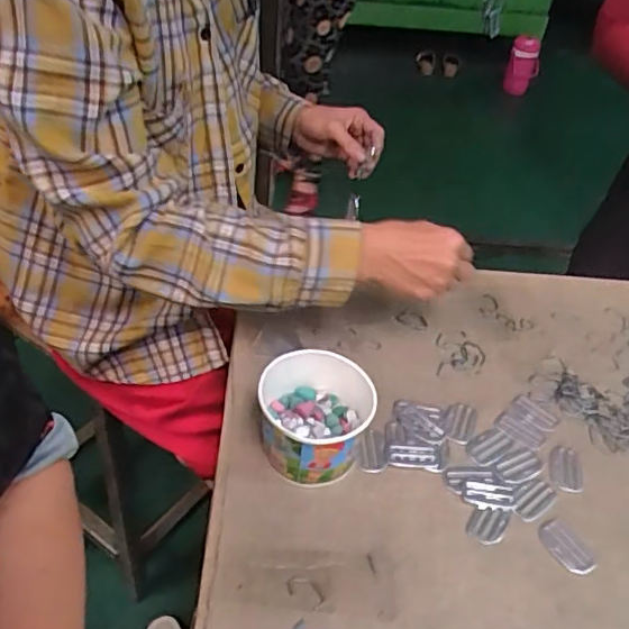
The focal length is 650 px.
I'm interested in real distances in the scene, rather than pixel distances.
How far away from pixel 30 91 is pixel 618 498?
0.580m

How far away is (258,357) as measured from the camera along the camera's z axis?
63.9cm

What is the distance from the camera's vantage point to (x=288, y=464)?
52.3 cm

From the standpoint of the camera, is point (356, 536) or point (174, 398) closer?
point (356, 536)

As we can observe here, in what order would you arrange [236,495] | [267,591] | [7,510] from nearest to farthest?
[7,510] < [267,591] < [236,495]

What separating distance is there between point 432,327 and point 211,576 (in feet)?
1.130

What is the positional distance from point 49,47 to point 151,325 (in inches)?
12.48

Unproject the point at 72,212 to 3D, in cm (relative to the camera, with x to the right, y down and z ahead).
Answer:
(-20.9, -8.8, 56.8)

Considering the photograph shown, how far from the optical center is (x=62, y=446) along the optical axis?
40.1 cm

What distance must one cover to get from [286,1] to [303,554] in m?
1.720

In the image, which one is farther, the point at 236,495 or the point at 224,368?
the point at 224,368

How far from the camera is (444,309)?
0.715 metres

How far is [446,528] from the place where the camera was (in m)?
0.518

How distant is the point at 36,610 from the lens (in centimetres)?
32.7

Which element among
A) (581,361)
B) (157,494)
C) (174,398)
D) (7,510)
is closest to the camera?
(7,510)

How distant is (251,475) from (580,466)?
290 mm

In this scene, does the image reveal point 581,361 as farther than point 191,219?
Yes

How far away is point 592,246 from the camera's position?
1.021 meters

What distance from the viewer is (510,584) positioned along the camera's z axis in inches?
19.09

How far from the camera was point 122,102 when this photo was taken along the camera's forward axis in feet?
1.769

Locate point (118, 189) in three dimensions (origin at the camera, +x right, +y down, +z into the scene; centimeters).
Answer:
(-16.7, -10.6, 55.8)

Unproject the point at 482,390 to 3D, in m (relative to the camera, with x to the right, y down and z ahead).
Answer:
(0.163, 0.074, 0.632)

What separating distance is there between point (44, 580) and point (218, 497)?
7.74 inches
